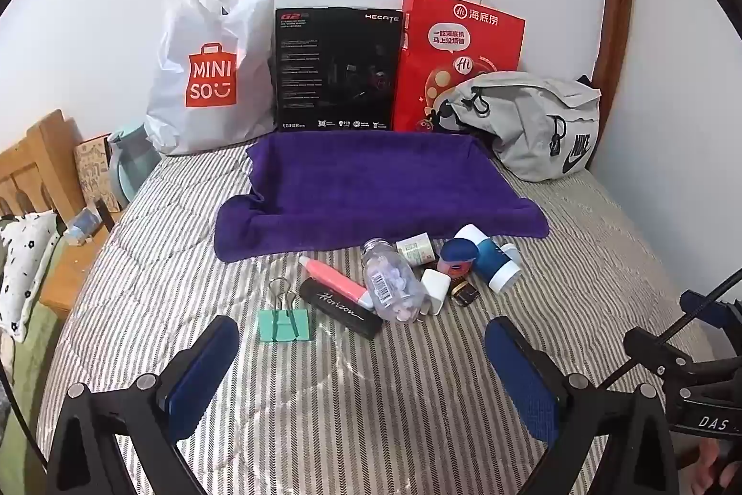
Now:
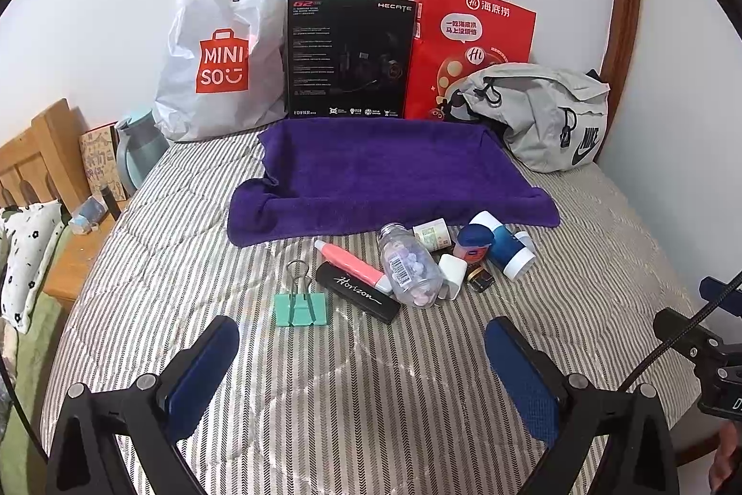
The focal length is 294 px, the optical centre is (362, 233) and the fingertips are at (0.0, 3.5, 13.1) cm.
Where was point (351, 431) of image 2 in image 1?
[333, 445]
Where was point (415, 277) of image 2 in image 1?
[398, 293]
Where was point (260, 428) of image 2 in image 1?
[245, 441]
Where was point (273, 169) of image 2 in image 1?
[259, 185]
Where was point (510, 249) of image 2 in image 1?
[494, 262]
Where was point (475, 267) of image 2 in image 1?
[460, 281]
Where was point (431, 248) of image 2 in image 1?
[414, 264]
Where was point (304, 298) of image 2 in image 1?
[286, 315]
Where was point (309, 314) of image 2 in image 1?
[292, 330]
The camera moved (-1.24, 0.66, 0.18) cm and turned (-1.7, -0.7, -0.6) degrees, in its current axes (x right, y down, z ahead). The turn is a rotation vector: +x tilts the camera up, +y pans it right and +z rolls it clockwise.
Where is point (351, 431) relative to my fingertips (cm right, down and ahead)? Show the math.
Match in image 1: (333, 445)
Lens distortion: too large to triangulate
Depth by eye ≈ 16.9 cm
Right of the camera ≈ -0.8 cm
Down from the camera ≈ 13.6 cm
From the fingertips = (right, down, depth) - fingertips = (-0.8, 13.6, 16.9) - (0.0, 3.5, 13.1) = (-0.8, 10.1, 3.8) cm
Between the fingers? no
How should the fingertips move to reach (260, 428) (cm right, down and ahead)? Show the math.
Match in image 1: (245, 441)
Lens distortion: too large to triangulate
Depth by eye ≈ 16.4 cm
Right of the camera ≈ -7.2 cm
Down from the camera ≈ 13.7 cm
From the fingertips = (right, down, depth) - fingertips = (-7.2, 13.7, 16.4) - (0.0, 3.5, 13.1) = (-7.2, 10.2, 3.3) cm
Between the fingers? no
